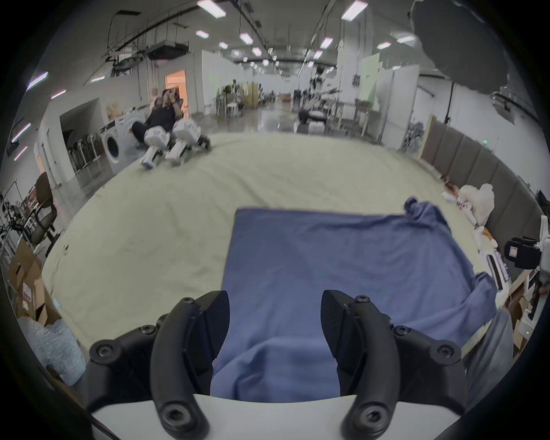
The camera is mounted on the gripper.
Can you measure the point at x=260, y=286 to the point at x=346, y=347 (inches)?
7.2 inches.
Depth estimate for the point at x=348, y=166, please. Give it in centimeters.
58.1 centimeters.
